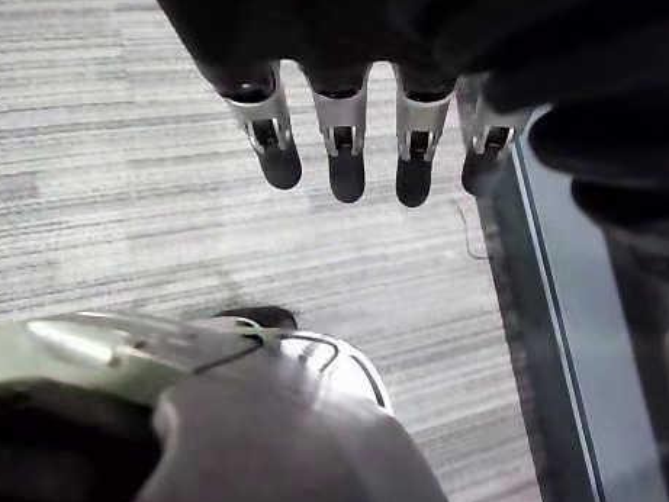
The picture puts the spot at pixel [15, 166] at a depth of 0.590 metres.
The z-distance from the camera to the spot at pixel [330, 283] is 0.616 metres.
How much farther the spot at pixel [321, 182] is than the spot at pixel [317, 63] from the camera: 0.547 metres.
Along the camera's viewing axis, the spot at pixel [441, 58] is 0.076 metres out.
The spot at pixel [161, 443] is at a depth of 0.118 metres.
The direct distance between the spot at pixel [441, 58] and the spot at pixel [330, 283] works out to 0.546 metres.
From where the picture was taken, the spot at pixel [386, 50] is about 0.084 metres away.
